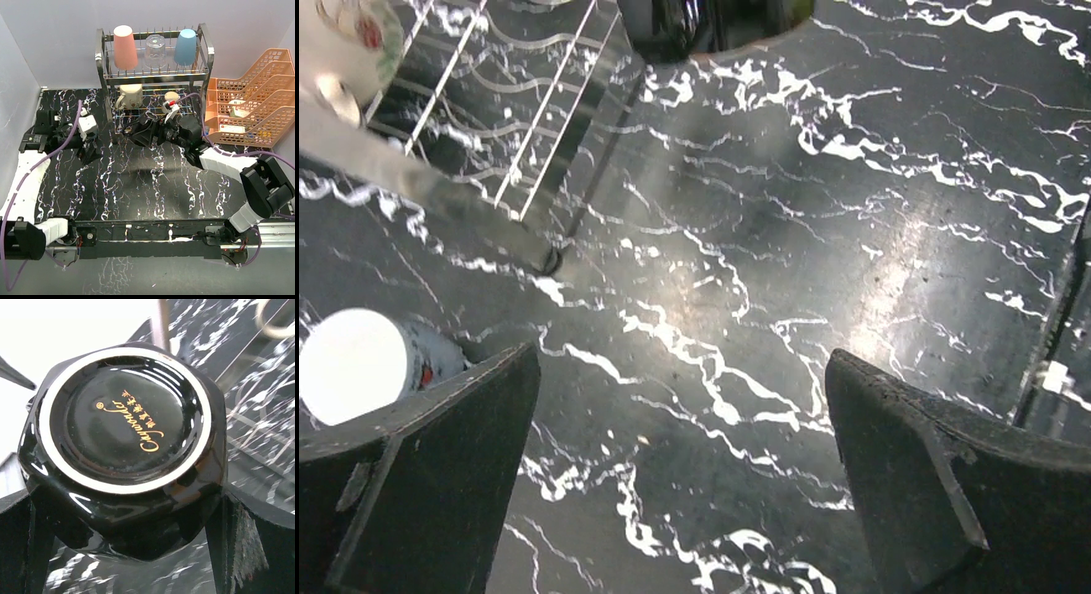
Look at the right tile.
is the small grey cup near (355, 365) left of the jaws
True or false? true
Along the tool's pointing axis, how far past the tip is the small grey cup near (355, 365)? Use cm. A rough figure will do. 7
